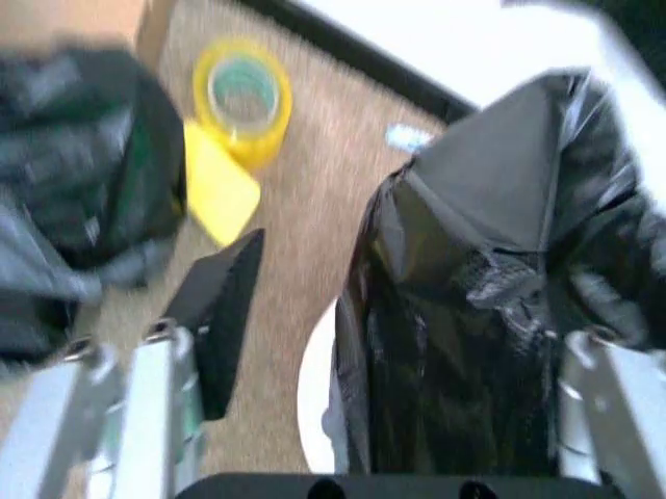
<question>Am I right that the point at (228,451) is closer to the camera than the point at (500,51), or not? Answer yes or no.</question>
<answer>Yes.</answer>
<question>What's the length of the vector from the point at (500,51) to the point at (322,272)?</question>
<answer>Roughly 0.331 m in a straight line.</answer>
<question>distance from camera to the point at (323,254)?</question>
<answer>Maybe 0.411 m.</answer>
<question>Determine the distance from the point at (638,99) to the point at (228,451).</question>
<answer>0.603 m</answer>
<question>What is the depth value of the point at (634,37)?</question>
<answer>Roughly 0.397 m.</answer>
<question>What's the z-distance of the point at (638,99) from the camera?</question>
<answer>0.446 m from the camera.</answer>
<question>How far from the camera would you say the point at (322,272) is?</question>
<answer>The camera is 0.406 m from the point at (322,272).</answer>
